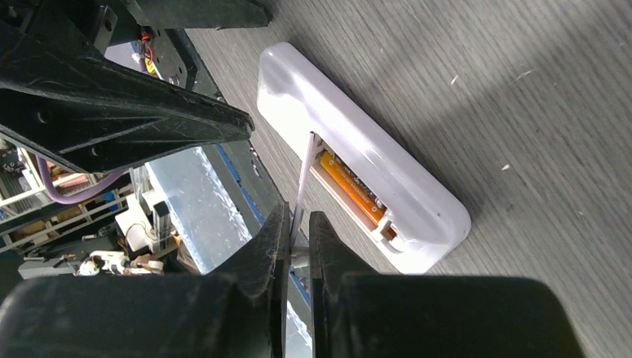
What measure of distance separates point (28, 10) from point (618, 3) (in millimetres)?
195

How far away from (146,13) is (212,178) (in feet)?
0.728

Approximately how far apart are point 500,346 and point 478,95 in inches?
4.12

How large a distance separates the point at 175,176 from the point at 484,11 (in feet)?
1.666

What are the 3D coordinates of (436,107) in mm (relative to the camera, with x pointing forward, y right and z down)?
(132, 45, -27)

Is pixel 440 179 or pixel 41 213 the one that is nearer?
pixel 440 179

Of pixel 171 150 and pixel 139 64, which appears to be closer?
pixel 171 150

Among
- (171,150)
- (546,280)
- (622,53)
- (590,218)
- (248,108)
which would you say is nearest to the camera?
(622,53)

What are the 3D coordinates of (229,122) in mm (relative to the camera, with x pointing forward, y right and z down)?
(152, -38, -25)

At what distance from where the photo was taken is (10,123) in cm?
12.2

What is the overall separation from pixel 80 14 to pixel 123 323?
0.201m

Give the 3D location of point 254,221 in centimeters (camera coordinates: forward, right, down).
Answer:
(33.5, -5.8, 4.0)

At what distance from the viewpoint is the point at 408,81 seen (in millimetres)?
137

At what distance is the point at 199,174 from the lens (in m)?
0.422

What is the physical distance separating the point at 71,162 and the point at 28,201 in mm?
4032

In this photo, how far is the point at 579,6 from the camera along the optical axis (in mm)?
88

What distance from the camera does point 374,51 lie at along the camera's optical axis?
14.4 centimetres

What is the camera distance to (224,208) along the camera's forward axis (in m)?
0.397

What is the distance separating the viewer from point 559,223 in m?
0.116

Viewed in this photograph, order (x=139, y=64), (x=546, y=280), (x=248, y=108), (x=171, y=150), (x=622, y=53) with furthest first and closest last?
(x=139, y=64) → (x=248, y=108) → (x=171, y=150) → (x=546, y=280) → (x=622, y=53)

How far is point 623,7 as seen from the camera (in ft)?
0.270

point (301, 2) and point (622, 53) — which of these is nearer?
point (622, 53)

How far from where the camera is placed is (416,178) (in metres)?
0.138
